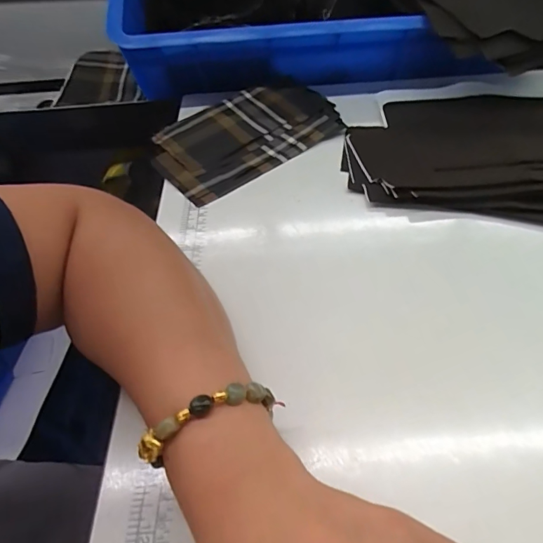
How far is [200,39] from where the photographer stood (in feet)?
1.579

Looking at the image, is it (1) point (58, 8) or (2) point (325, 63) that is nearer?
(2) point (325, 63)

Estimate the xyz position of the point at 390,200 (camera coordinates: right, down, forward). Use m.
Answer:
(0.108, -0.065, 0.380)

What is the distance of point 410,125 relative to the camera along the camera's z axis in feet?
1.488

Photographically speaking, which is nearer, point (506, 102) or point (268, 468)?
point (268, 468)

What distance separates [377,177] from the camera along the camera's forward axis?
0.404 m

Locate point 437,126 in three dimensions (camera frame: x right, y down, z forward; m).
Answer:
(0.175, -0.153, 0.439)

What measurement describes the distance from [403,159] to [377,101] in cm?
11.9

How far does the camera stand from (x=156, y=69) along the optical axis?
53.0cm

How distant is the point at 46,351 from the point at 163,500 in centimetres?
53.9

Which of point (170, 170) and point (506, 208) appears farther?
point (170, 170)

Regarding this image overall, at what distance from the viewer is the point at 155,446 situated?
208mm

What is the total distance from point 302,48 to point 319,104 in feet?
0.276

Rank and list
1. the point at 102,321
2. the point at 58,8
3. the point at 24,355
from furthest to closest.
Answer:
the point at 58,8
the point at 24,355
the point at 102,321

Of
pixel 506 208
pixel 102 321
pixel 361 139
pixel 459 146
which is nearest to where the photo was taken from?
pixel 102 321

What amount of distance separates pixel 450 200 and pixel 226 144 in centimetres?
23.4

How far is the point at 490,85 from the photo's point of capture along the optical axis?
505mm

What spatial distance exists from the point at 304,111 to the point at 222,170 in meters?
0.128

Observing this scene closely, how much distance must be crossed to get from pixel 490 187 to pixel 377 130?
0.143m

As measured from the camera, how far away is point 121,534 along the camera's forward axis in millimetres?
236

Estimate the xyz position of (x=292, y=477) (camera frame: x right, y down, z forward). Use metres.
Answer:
(0.010, 0.095, 0.201)

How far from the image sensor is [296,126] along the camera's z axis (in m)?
0.468

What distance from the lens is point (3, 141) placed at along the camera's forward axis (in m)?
0.616
